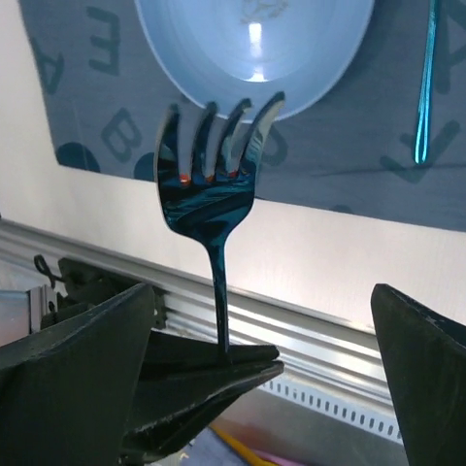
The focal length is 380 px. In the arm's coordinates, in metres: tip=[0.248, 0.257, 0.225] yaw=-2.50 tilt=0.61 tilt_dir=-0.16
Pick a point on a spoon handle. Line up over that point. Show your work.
Spoon handle: at (422, 131)
Where the gripper would land: (373, 165)
Offset right in the image: about 0.035 m
Offset up in the image: about 0.031 m
Image right, in the arm's axes = (cos(yaw), sin(yaw)) = (cos(-2.50), sin(-2.50)) = (-0.801, -0.598)
Image up, in the arm's axes = (-sin(yaw), cos(yaw)) = (0.598, -0.801)
Move = offset right * image right + offset up * image up = 0.035 * (-0.801, -0.598) + 0.031 * (0.598, -0.801) = (-0.009, -0.046) m
Target = tip + move = (0.248, 0.257) + (-0.009, -0.046) = (0.239, 0.211) m
Distance to move = sqrt((-0.009)^2 + (-0.046)^2) = 0.047 m
Lined up before moving (within 0.02 m)? 0.047 >= 0.02, so no
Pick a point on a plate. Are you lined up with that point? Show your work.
Plate: at (224, 50)
Where the gripper would land: (373, 165)
Offset right in the image: about -0.135 m
Offset up in the image: about 0.086 m
Image right, in the arm's axes = (cos(yaw), sin(yaw)) = (cos(-2.50), sin(-2.50)) = (-0.801, -0.598)
Image up, in the arm's axes = (-sin(yaw), cos(yaw)) = (0.598, -0.801)
Move = offset right * image right + offset up * image up = -0.135 * (-0.801, -0.598) + 0.086 * (0.598, -0.801) = (0.160, 0.012) m
Target = tip + move = (0.248, 0.257) + (0.160, 0.012) = (0.408, 0.269) m
Distance to move = sqrt(0.160^2 + 0.012^2) = 0.160 m
Lined up (within 0.02 m)? 0.160 >= 0.02, so no
